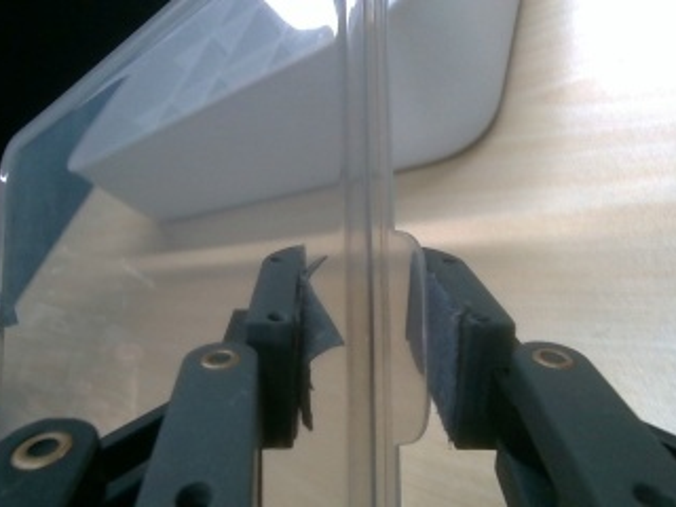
**Need to know if the spot at (607, 229) is further from the camera than the spot at (9, 415). Reply YES or NO.**
NO

**Need to know if the spot at (581, 301) is further from the camera than the spot at (495, 250). Reply YES or NO.**
NO

**Need to know if the spot at (32, 144) is further from the camera than the spot at (662, 174). Reply YES or NO.**
YES

**What's the depth of the spot at (590, 345) in this frame? Round it. Tell me briefly.**
0.15 metres from the camera.

**Please estimate how far the spot at (662, 174) lies from the spot at (581, 301). Round it. Tell me briefly.**
Estimated: 0.05 metres.

**Please give distance of the spot at (32, 144) from the spot at (607, 229). Round it. Tell me briefly.**
Approximately 0.32 metres.

